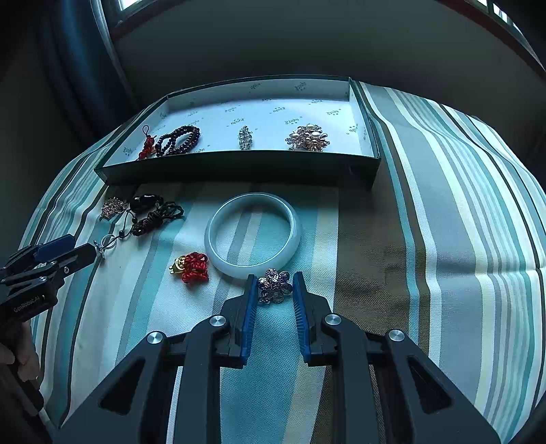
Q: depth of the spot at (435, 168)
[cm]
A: around 17.0 centimetres
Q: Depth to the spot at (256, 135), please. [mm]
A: around 223 millimetres
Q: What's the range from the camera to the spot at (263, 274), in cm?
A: around 12.7 centimetres
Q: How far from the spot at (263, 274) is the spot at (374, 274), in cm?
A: around 7.2 centimetres
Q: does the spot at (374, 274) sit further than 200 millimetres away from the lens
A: no
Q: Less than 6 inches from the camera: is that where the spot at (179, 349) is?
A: yes
